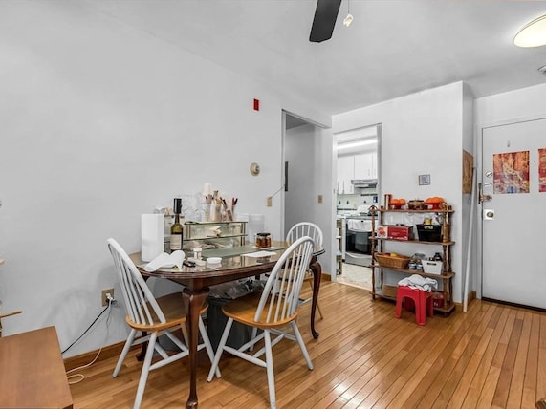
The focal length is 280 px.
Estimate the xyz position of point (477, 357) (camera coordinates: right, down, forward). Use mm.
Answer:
(1499, 1124, 2012)

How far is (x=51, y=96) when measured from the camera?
71.2 inches

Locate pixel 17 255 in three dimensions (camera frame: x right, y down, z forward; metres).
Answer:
(-1.52, 0.30, 1.69)

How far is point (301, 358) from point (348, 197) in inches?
192

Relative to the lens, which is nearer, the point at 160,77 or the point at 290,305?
the point at 290,305

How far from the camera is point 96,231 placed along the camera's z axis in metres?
1.97

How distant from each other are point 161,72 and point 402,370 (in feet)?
9.42

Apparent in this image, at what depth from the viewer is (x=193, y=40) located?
7.65 feet

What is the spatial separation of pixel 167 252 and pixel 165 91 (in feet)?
4.45

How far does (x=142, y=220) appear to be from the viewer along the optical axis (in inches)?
69.5

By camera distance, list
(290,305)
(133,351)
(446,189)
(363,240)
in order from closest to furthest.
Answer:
1. (290,305)
2. (133,351)
3. (446,189)
4. (363,240)

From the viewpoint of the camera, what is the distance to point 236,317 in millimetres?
1640

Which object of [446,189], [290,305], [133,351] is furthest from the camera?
[446,189]

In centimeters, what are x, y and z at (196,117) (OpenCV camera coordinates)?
(-69, -79, 254)

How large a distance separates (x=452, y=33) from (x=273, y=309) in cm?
245

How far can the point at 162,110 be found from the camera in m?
2.31

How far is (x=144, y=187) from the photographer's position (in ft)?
7.24

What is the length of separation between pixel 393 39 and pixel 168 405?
2945 mm

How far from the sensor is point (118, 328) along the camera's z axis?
207 centimetres

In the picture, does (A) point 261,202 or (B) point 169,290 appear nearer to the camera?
(B) point 169,290

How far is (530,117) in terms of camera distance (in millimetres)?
3023

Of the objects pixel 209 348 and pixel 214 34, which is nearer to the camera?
pixel 209 348

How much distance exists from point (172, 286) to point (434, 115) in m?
3.27
